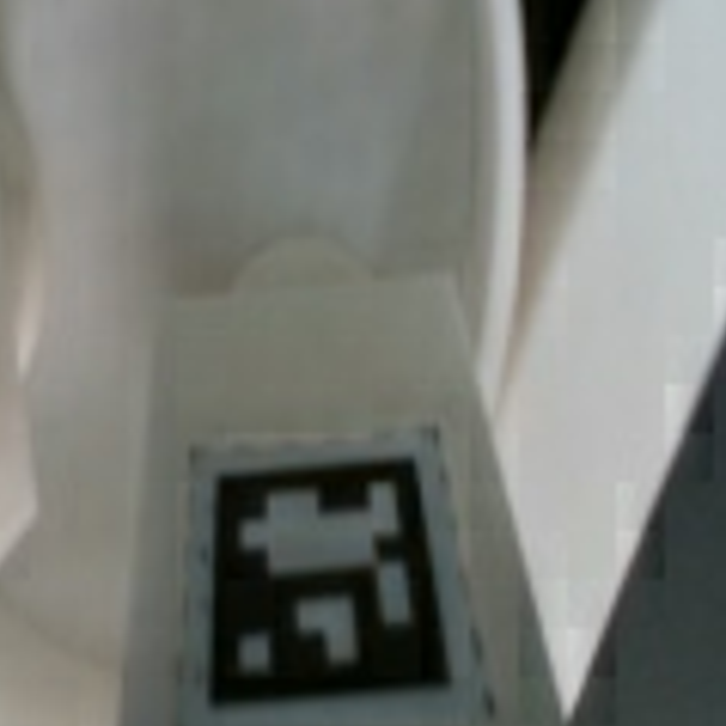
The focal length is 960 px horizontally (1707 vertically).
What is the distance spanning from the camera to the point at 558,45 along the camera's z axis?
0.477 ft

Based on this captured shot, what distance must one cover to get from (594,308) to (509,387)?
0.012 meters

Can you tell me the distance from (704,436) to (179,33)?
88 millimetres

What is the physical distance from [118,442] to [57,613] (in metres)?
0.019

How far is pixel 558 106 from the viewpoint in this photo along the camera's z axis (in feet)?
0.460

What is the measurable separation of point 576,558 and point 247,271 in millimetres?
52

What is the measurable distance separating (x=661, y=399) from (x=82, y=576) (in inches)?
3.47

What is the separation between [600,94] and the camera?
12.7 cm

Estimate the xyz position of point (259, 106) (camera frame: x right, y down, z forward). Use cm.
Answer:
(-1.5, -2.1, 14.0)

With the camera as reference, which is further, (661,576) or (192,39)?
(661,576)

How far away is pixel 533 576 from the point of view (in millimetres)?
129

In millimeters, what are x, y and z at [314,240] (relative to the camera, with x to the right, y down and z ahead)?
(-7, -10, 143)

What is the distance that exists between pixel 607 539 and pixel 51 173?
8.4 cm

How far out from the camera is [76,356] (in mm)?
146

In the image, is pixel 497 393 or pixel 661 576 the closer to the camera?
pixel 497 393

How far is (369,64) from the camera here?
13.8cm

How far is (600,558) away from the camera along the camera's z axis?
12.8 centimetres

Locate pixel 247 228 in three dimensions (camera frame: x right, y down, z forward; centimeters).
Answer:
(-1.7, -1.1, 14.3)

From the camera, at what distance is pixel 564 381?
0.407 ft

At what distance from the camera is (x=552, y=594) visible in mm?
129

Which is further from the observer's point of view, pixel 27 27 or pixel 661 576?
pixel 661 576
